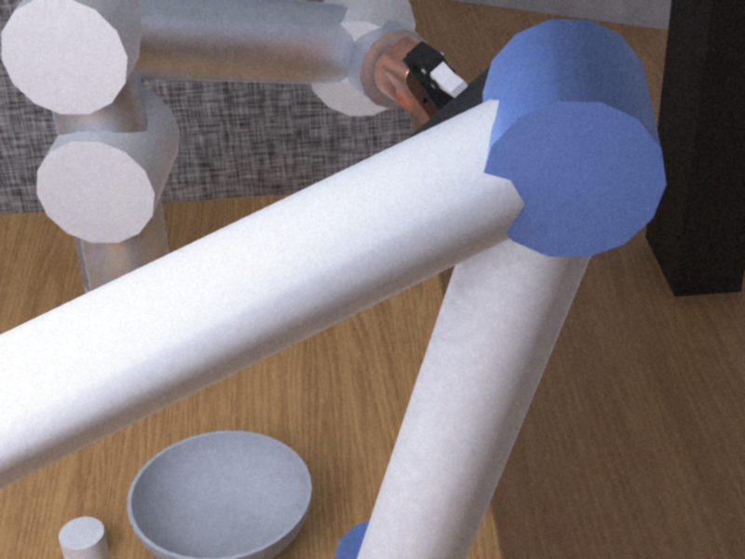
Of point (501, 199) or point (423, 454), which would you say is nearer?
point (501, 199)

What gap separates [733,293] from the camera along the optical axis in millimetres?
2406

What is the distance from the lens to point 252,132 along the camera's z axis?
57.78 inches

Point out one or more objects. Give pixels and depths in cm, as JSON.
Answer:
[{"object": "cap", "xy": [84, 539], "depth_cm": 89.3}]

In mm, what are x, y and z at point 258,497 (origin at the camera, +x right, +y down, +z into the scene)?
(-86, 164, 946)

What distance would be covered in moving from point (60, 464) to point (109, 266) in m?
0.161

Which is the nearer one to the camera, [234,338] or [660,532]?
[234,338]

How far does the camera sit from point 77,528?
2.959ft

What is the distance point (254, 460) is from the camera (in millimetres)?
953

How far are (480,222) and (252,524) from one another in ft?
1.590

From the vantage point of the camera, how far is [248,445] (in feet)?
3.126

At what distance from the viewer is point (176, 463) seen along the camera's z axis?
944mm

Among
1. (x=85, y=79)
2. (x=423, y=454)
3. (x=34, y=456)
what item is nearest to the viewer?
(x=34, y=456)

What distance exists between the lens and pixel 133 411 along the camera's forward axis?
1.644 ft

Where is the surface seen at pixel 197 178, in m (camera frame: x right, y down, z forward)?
(-0.208, -0.120, 1.496)

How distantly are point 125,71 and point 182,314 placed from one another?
1.431ft

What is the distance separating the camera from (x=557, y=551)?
1.882 metres

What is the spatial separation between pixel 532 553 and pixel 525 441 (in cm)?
25.0
